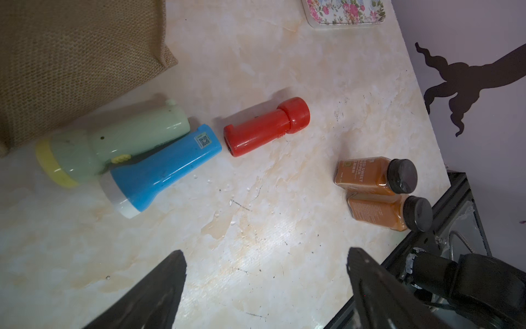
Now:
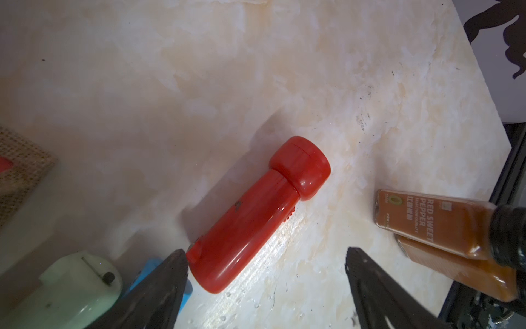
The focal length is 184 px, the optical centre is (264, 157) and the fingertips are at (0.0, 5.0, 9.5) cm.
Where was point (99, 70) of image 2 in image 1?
[206, 32]
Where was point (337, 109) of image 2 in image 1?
[323, 102]
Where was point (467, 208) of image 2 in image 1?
[381, 159]
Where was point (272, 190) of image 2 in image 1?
[276, 116]
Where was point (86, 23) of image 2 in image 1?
[208, 11]
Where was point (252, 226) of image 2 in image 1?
[261, 128]
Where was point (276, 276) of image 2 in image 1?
[263, 179]
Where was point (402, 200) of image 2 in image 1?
[351, 162]
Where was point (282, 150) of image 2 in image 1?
[287, 101]
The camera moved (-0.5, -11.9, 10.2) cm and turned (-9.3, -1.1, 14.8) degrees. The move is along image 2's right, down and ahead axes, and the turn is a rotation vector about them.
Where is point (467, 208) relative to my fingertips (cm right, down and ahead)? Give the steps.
Same point in image 1: (381, 159)
Lens distortion: small
Corrected for the turn = (381, 159) rotated by (9.3, 1.1, -14.8) degrees = (382, 97)
Parallax in y = 97 − 208 = -111 px
Pixels from centre = 97 − 157 = -60 px
Depth = (focal length × move down − pixels from centre × move ahead) ÷ parallax = (184 × (-11.9) − (-60) × 10.2) ÷ (-111) = (-2189.6 − (-612)) ÷ (-111) = -1577.6 ÷ (-111) = 14.2 cm
Right of the camera ≈ 15.7 cm
Down from the camera ≈ 3.7 cm
Offset = (right, down, depth) − fingertips = (15.7, 3.7, 14.2) − (0.0, 5.0, 9.5) = (15.7, -1.3, 4.7) cm
Is that point where the fingertips would close? no
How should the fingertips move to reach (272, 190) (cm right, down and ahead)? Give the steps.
Same point in image 1: (276, 116)
Lens distortion: small
Corrected for the turn = (276, 116) rotated by (9.3, 1.1, -14.8) degrees = (265, 81)
Parallax in y = 81 − 190 = -109 px
Pixels from centre = 81 − 157 = -76 px
Depth = (focal length × move down − pixels from centre × move ahead) ÷ parallax = (184 × (-11.9) − (-76) × 10.2) ÷ (-109) = (-2189.6 − (-775.2)) ÷ (-109) = -1414.4 ÷ (-109) = 13.0 cm
Right of the camera = (x − centre x) × depth ÷ focal length = (272 − 264) × 13.0 ÷ 184 = 0.6 cm
Down from the camera = (y − centre y) × depth ÷ focal length = (190 − 157) × 13.0 ÷ 184 = 2.3 cm
Offset = (right, down, depth) − fingertips = (0.6, 2.3, 13.0) − (0.0, 5.0, 9.5) = (0.6, -2.7, 3.5) cm
Is that point where the fingertips would close? no
